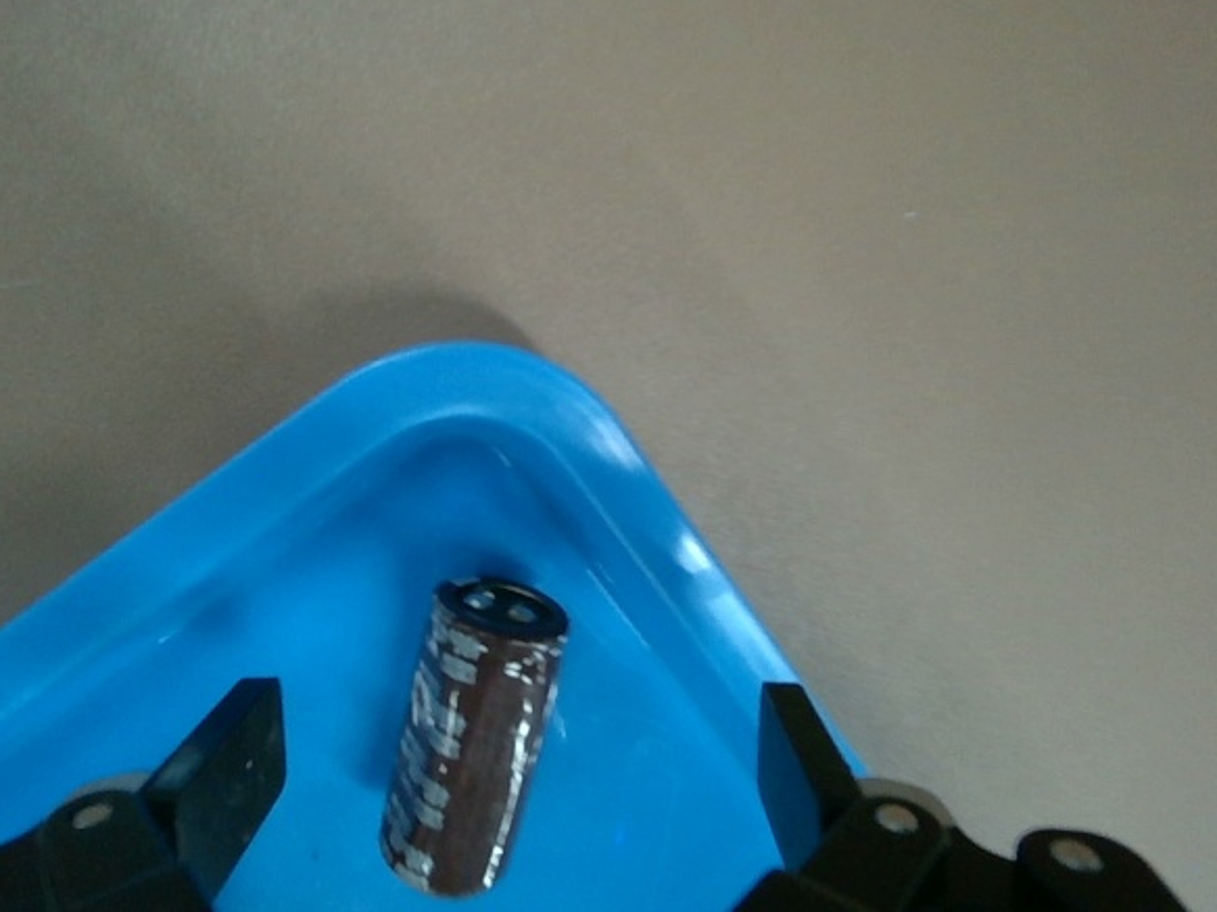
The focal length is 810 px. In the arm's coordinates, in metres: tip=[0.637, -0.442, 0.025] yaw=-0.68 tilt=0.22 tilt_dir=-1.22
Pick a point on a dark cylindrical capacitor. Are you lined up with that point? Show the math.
Dark cylindrical capacitor: at (485, 681)
Spot straight below the gripper: (521, 725)
Gap right in the picture ≈ -0.008 m
Gap up in the picture ≈ 0.013 m
Picture right, in the arm's axes = (cos(yaw), sin(yaw)) = (cos(-0.68), sin(-0.68)) = (0.778, -0.629)
Picture up, in the arm's axes = (-sin(yaw), cos(yaw)) = (0.629, 0.778)
Move = gap right * picture right + gap up * picture up = -0.008 * (0.778, -0.629) + 0.013 * (0.629, 0.778) = (0.002, 0.015) m
New position = tip + move = (0.637, -0.442) + (0.002, 0.015) = (0.639, -0.427) m
Distance to move = sqrt(0.002^2 + 0.015^2) = 0.015 m
Lined up (within 0.02 m)? 0.015 < 0.02, so yes
